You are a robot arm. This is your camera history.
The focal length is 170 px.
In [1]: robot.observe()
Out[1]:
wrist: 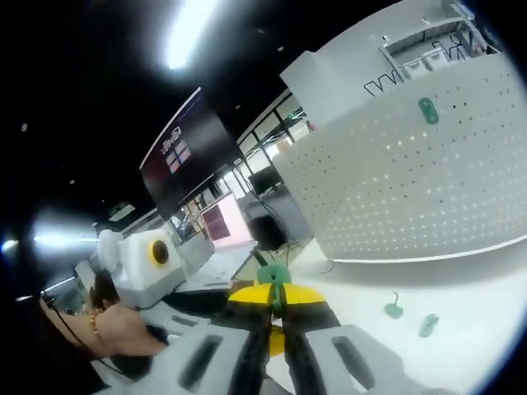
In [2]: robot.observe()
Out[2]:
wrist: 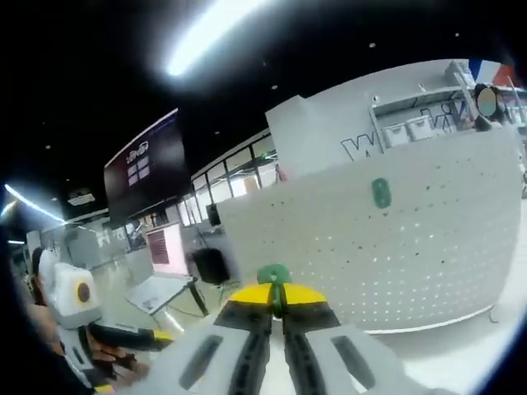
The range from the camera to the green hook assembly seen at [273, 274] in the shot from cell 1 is 12.9 cm.
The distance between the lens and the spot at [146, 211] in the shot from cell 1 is 510.2 cm.
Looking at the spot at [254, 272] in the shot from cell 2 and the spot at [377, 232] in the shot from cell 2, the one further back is the spot at [254, 272] in the shot from cell 2.
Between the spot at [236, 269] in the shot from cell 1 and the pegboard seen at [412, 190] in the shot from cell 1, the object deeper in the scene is the spot at [236, 269] in the shot from cell 1.
